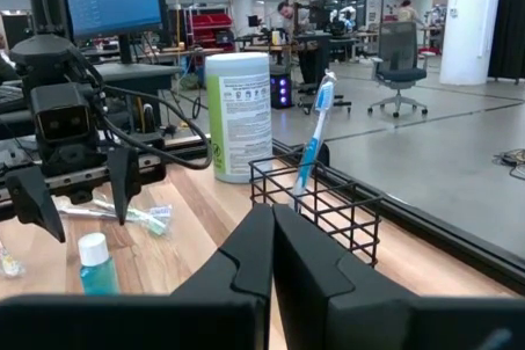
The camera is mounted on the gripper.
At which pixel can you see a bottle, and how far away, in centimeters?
(x=96, y=265), 29 cm
